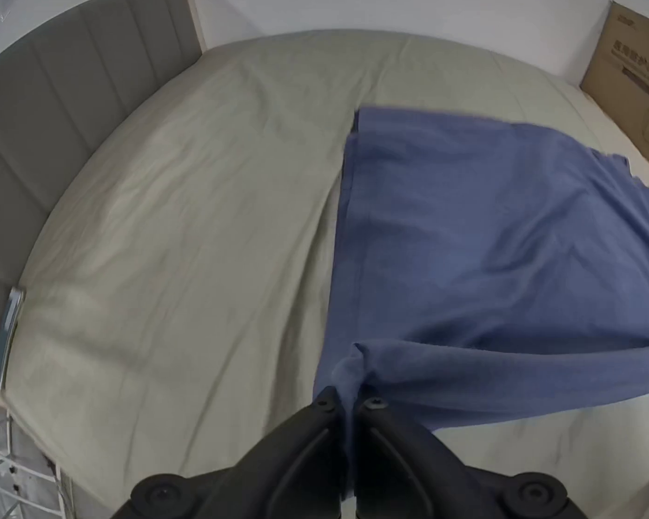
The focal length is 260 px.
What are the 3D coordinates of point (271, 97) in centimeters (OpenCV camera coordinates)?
(-8.8, -25.8, 37.0)

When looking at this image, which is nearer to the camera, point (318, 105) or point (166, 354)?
point (166, 354)

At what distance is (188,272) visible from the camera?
0.212 m

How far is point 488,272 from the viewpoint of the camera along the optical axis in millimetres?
185

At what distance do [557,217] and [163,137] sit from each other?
0.539 metres

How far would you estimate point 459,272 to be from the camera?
0.187 meters

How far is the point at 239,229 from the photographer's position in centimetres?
23.1

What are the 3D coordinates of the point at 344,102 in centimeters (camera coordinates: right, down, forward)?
(2.5, -22.8, 34.1)

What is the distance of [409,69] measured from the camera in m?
0.423

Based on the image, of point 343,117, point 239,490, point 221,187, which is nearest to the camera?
point 239,490

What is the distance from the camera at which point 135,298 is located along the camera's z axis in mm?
203

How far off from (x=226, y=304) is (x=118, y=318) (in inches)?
4.62

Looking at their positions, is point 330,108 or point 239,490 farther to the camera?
point 330,108

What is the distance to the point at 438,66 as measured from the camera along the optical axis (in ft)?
1.460

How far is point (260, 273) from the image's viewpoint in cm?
20.5

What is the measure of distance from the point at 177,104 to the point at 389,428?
1.968ft

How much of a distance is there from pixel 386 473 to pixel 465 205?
0.729 feet

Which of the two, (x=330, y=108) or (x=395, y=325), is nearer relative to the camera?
(x=395, y=325)

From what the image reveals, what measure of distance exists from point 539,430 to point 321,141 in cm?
35.1

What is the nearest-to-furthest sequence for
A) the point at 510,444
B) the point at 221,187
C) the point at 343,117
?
the point at 510,444, the point at 221,187, the point at 343,117

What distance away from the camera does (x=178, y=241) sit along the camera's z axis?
23.1cm

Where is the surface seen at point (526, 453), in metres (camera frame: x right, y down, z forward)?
(0.141, 0.136, 0.113)

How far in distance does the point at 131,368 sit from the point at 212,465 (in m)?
0.104
